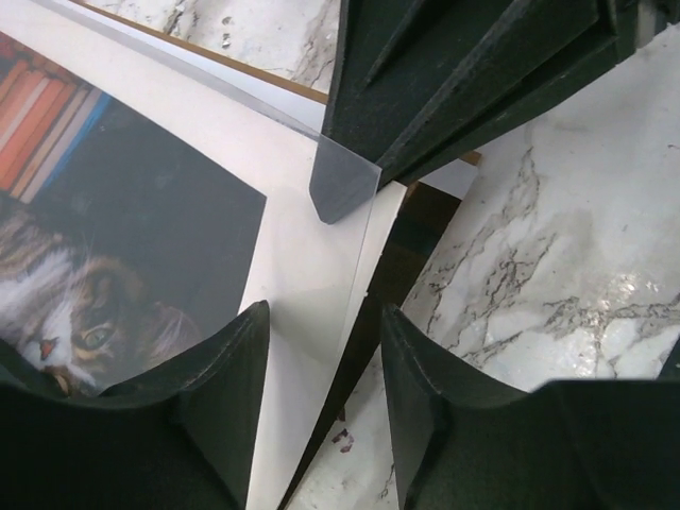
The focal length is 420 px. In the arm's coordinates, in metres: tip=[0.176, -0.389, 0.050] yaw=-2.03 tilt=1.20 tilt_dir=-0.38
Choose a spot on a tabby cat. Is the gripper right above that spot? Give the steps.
Tabby cat: at (79, 313)
Spot straight below the gripper: (344, 328)
Offset right in the picture: about -0.139 m
Offset up in the picture: about 0.011 m
Picture right, in the arm's axes = (cos(yaw), sin(yaw)) = (cos(-2.03), sin(-2.03)) = (-0.443, -0.896)
Picture up, in the arm's axes = (-sin(yaw), cos(yaw)) = (0.896, -0.443)
Move = offset right * picture right + offset up * picture up = -0.139 * (-0.443, -0.896) + 0.011 * (0.896, -0.443) = (0.071, 0.120) m
New position = tip + move = (0.176, -0.389) + (0.071, 0.120) = (0.247, -0.269) m
Distance to move = sqrt(0.071^2 + 0.120^2) = 0.139 m
Lined up (within 0.02 m)? 0.139 >= 0.02, so no
